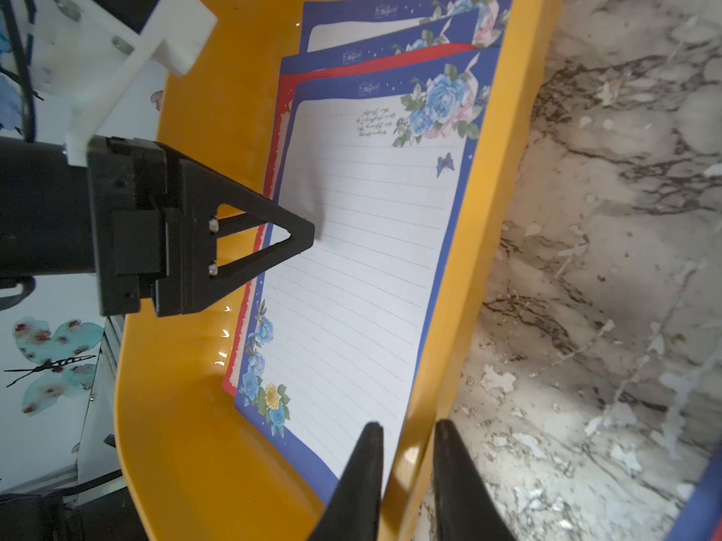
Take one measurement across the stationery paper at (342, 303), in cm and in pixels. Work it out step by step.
True span ≈ 24.6 cm
Opposite edges: (302, 476), (398, 67)
Apparent span = √((398 − 302)² + (476 − 67)²) = 420 px
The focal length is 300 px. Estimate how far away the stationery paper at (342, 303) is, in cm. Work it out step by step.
Distance = focal length × true span ÷ apparent span = 300 × 24.6 ÷ 420 = 17.6 cm
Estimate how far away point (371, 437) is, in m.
0.084
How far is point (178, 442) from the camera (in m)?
0.227
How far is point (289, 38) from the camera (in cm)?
22.9
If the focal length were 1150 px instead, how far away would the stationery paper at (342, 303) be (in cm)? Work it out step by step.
Distance = focal length × true span ÷ apparent span = 1150 × 24.6 ÷ 420 = 67.4 cm
